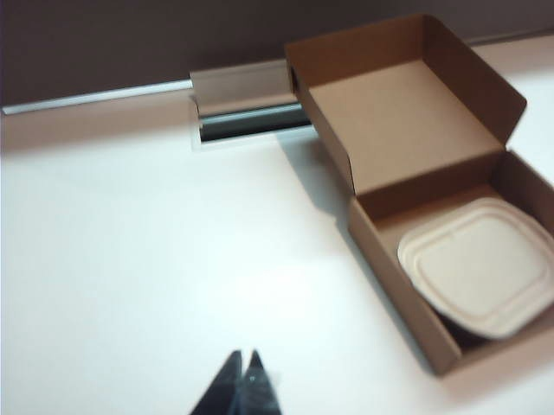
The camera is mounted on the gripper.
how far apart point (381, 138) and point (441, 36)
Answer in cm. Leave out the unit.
17.7

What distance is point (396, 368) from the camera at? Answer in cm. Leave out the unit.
37.4

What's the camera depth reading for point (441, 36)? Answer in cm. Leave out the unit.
53.6

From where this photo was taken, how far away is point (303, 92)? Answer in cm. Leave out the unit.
49.7

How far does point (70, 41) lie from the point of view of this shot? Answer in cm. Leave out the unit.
57.6

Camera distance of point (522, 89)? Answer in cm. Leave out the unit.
63.5

